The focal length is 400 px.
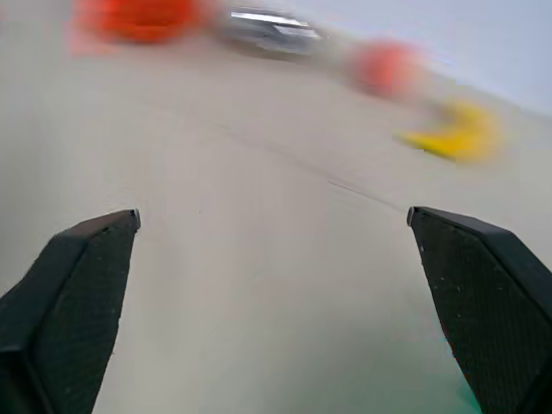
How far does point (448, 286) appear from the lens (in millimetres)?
86

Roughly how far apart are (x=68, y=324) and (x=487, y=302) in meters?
0.072

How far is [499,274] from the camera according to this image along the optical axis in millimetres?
69

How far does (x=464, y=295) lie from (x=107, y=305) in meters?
0.071

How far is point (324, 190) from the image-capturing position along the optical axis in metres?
0.365

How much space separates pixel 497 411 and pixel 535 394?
0.034ft

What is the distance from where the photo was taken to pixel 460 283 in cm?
8.1

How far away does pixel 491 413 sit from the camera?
2.85 inches

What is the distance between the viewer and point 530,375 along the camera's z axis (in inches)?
2.51

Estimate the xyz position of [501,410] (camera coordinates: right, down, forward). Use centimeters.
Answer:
(3.9, 3.5, 7.0)

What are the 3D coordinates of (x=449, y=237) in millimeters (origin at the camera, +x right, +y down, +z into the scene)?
(36, 6, 85)

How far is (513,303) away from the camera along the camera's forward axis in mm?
67

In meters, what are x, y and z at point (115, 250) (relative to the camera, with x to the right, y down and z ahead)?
(-0.035, 0.009, 0.084)

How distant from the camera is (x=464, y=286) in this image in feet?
0.260

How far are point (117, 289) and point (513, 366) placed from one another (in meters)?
0.076

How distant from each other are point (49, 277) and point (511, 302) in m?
0.076

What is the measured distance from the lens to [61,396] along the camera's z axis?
6.1 centimetres

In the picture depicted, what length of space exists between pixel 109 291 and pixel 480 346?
72mm
